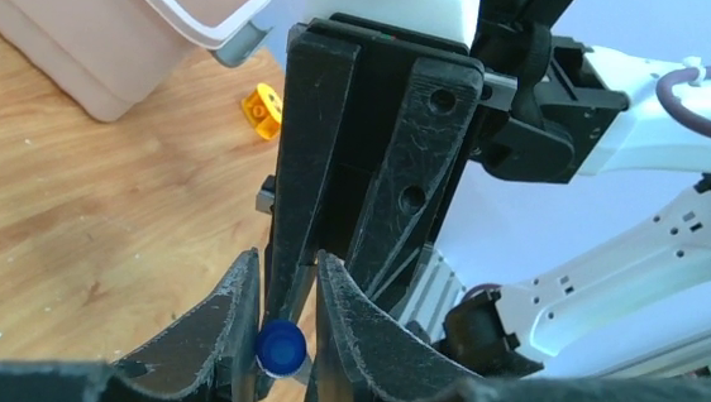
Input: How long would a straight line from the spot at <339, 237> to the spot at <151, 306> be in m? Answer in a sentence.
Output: Going straight from the spot at <339, 237> to the spot at <151, 306> covers 0.251 m.
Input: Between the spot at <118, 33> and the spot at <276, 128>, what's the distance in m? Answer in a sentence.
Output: Measured in 3D, the distance from the spot at <118, 33> to the spot at <276, 128> is 0.281 m.
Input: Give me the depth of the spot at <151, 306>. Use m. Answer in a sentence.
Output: The spot at <151, 306> sits 0.400 m from the camera.
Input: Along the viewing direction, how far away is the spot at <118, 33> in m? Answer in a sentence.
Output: The distance from the camera to the spot at <118, 33> comes out to 0.394 m.
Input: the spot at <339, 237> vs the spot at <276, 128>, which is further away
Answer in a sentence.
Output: Ranking the spot at <339, 237> and the spot at <276, 128> by depth, the farther comes out as the spot at <276, 128>.
